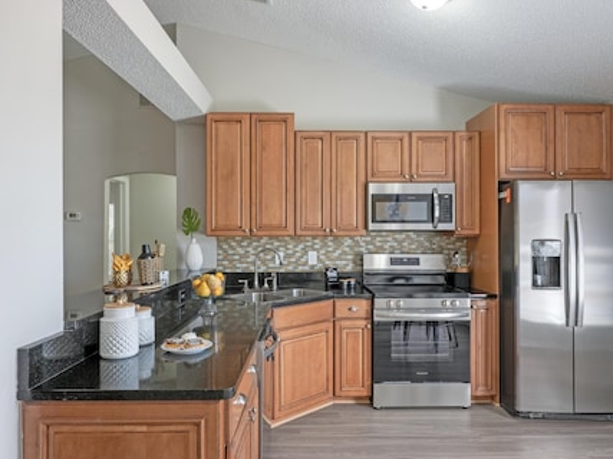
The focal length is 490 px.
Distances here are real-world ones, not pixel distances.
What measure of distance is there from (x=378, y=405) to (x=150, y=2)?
3715 millimetres

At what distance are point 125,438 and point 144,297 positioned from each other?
1.19 m

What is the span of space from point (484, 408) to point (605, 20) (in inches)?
112

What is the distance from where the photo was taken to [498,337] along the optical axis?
3.90 metres

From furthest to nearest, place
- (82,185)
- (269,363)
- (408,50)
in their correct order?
1. (82,185)
2. (408,50)
3. (269,363)

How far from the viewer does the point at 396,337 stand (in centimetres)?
378

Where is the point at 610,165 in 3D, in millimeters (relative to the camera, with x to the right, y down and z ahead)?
(2443, -511, 3889)

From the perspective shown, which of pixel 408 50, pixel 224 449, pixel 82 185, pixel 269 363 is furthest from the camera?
pixel 82 185

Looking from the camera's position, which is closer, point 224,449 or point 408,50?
point 224,449

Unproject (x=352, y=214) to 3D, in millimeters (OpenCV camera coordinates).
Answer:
(393, -127, 4151)

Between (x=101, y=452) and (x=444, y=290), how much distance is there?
3.22m

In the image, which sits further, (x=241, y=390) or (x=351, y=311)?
(x=351, y=311)

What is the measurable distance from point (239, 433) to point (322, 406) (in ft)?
7.62

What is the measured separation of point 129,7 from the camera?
7.79 feet

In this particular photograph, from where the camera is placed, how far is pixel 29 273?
1.52m

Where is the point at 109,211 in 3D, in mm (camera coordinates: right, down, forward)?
(-2247, -203, 5578)

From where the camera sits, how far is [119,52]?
2687mm

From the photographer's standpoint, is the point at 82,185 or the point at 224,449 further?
the point at 82,185

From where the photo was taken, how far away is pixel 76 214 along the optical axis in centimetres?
521

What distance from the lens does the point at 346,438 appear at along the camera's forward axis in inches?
127

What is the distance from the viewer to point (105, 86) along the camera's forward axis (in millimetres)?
5171

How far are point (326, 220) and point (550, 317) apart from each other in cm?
189

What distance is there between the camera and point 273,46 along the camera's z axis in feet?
14.5
